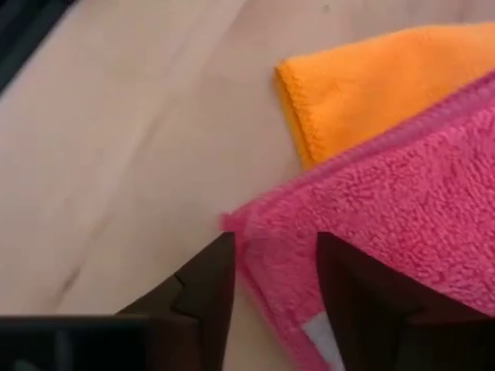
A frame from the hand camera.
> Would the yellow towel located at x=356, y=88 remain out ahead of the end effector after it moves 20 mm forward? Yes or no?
yes
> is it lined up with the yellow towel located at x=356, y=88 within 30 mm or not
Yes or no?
no
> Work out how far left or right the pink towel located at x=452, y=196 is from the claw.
56 mm right
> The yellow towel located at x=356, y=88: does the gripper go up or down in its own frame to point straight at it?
up
